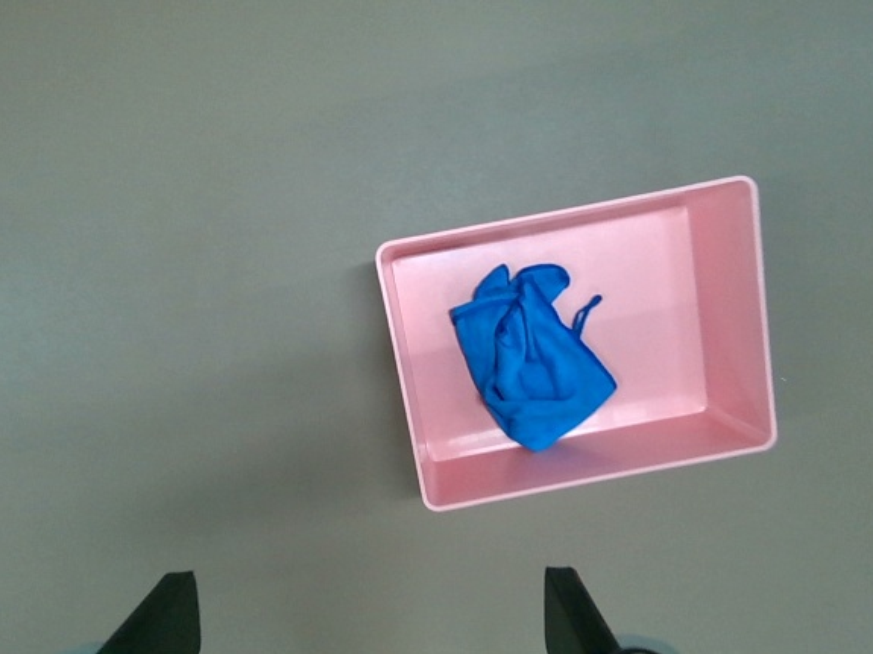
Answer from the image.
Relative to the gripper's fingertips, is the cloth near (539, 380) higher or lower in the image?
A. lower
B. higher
B
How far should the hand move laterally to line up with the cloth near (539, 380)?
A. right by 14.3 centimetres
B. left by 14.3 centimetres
A
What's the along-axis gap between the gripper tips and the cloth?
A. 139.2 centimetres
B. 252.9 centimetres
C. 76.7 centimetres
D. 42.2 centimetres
D
